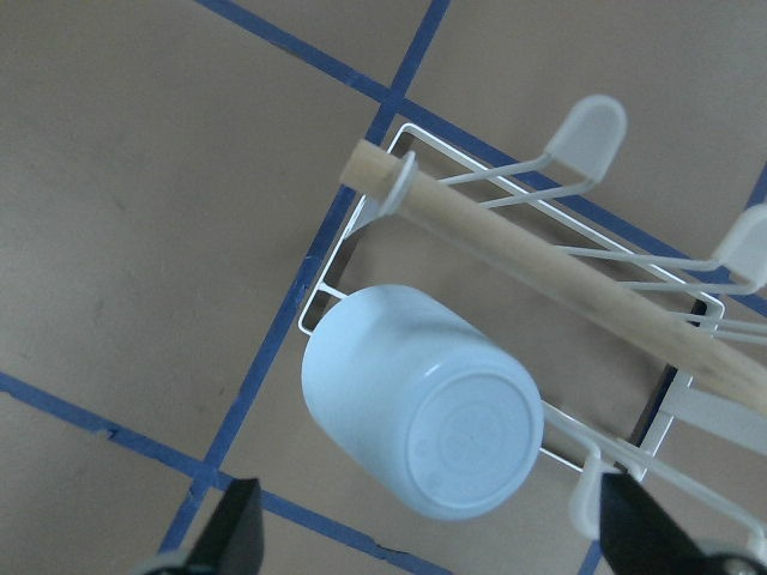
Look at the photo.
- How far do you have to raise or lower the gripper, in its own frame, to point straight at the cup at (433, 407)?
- Up by 2.1 centimeters
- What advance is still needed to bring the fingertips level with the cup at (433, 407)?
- Approximately 0.9 centimeters
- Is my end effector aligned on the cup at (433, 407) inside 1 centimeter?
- No
